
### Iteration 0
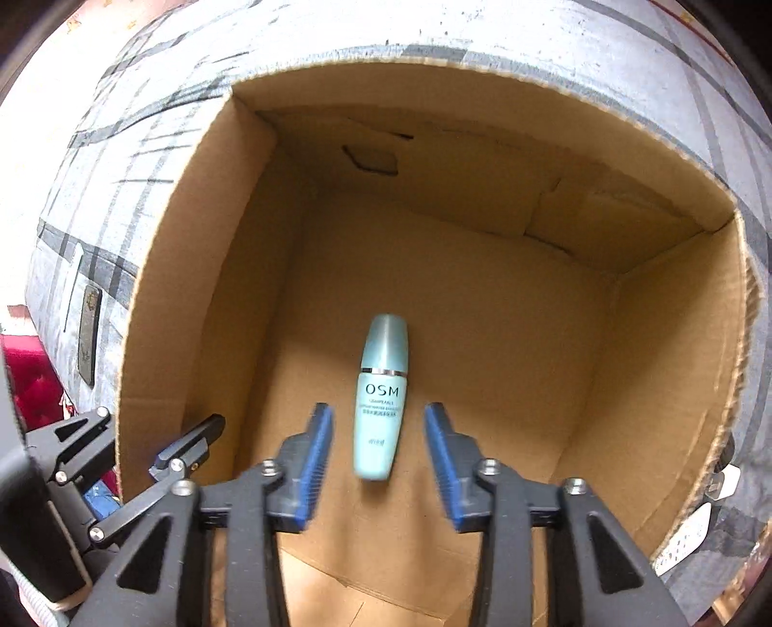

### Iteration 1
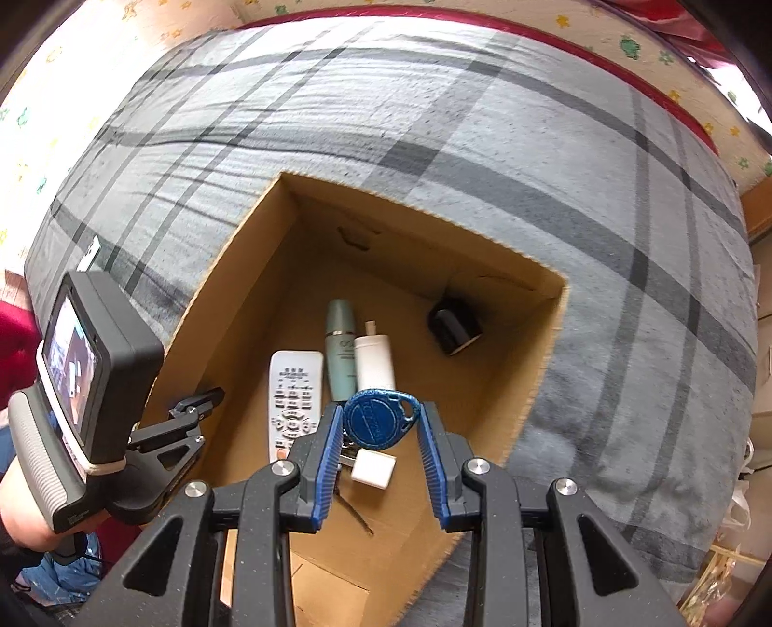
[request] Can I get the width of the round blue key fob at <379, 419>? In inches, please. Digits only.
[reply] 1.1
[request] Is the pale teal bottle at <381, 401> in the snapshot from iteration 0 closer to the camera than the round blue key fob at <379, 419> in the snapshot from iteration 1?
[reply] no
